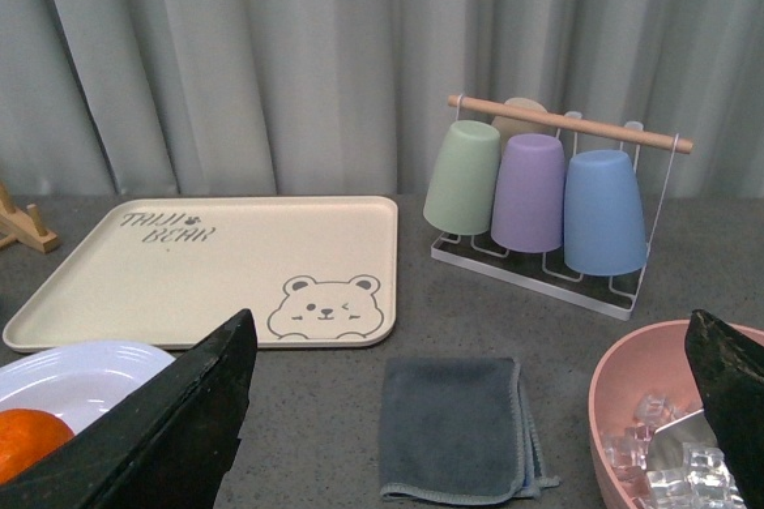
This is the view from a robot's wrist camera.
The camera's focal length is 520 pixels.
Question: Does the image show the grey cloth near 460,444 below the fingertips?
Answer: Yes.

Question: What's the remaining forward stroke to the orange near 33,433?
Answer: 15.0cm.

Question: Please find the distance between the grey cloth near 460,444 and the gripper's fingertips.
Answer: 34.3cm.

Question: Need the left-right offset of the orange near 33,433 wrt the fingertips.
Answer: Left: 27.1cm.

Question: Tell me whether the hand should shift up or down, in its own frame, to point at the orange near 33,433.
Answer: Down.

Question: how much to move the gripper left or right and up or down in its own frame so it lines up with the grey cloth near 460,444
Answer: Right: 2.4cm, then down: 29.2cm.

